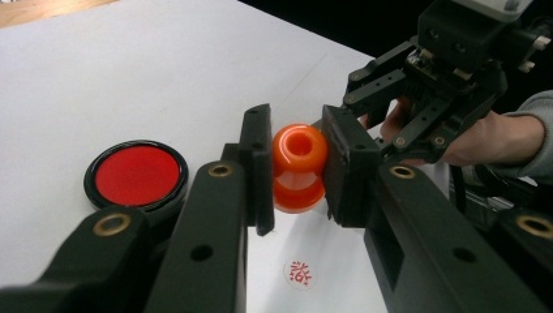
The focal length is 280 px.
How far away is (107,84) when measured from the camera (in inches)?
10.98

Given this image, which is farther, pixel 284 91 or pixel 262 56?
pixel 262 56

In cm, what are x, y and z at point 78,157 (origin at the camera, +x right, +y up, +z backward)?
(-15.1, 0.0, -21.5)

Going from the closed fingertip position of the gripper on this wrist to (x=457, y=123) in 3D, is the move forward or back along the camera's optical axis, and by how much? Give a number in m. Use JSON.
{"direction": "forward", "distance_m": 0.060}

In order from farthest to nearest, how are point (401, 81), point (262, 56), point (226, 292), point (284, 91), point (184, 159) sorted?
1. point (262, 56)
2. point (284, 91)
3. point (184, 159)
4. point (401, 81)
5. point (226, 292)

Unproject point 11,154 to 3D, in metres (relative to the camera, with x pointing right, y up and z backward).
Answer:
(-0.192, 0.002, -0.203)

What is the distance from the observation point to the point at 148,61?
1.054 ft

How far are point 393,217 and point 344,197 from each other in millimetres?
19

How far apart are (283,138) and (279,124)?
20.4 cm

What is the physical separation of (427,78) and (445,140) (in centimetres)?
4.7

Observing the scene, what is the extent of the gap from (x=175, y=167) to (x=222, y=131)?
70mm

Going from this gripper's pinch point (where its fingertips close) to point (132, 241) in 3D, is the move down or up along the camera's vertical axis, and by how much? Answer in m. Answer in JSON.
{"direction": "down", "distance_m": 0.020}

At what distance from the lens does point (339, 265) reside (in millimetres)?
204

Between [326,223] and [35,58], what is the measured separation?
0.323 metres

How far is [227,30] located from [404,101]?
11.89 inches

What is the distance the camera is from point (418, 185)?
0.068 m

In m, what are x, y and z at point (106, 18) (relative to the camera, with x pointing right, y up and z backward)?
(-0.221, 0.179, -0.364)

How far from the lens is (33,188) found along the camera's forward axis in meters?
0.190

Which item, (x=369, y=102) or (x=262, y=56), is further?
(x=262, y=56)

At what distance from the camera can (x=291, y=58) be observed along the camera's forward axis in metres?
0.408

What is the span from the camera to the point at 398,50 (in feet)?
0.678

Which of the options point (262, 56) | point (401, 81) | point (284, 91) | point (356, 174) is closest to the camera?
point (356, 174)

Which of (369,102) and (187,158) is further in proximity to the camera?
(187,158)

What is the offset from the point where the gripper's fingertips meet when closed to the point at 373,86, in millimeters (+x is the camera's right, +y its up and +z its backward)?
(64, 45, -91)

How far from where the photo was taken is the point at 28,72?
264 millimetres

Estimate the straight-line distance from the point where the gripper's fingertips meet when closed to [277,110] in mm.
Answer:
212

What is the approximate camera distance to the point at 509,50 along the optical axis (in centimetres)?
15.4
